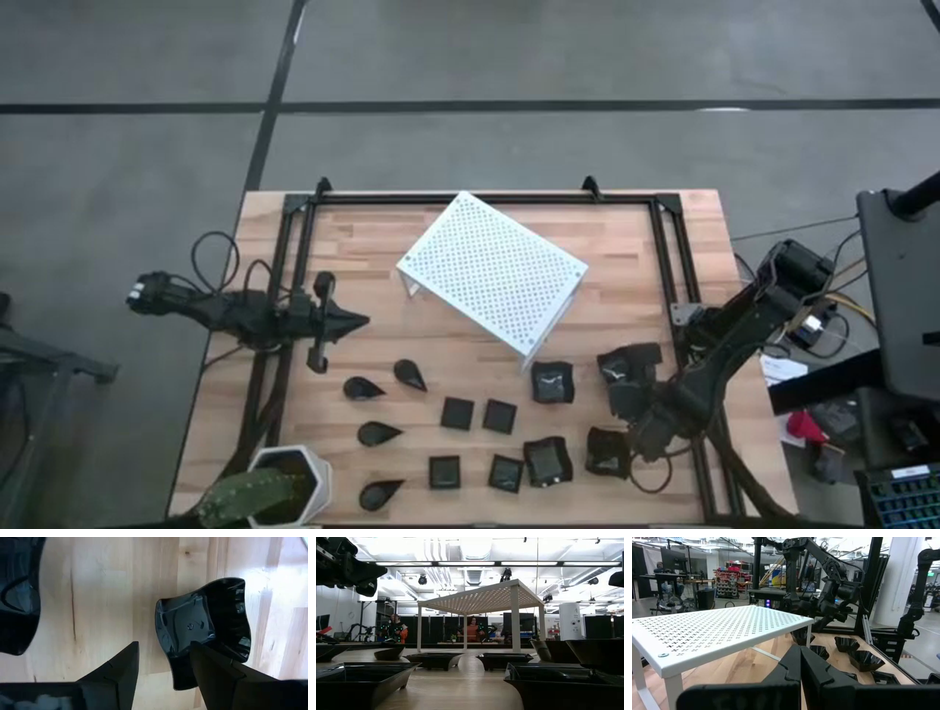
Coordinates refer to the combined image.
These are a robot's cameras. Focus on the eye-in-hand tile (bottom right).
How big is the gap between the gripper tips and the white rack @ (719, 631)? [metres] Just the number.
0.201
